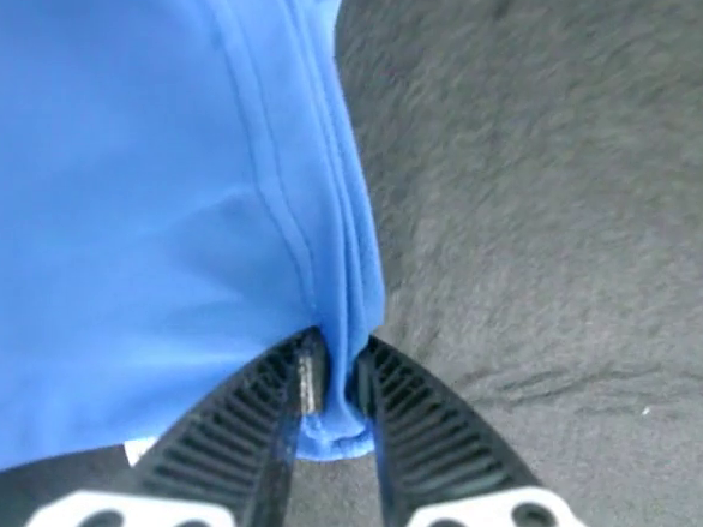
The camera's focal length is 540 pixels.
Comparing pixel 460,305 with pixel 254,455, the nearer to the camera is pixel 254,455.
The camera is separated from pixel 490,237 by 160 mm.
Pixel 283,282 sits 155 mm from the camera.
The picture puts pixel 44,149 at a depth of 147 mm.
From the viewpoint of this photo, pixel 102,209 is 154 mm away.
Pixel 684,222 has a depth from the camera of 158 mm.
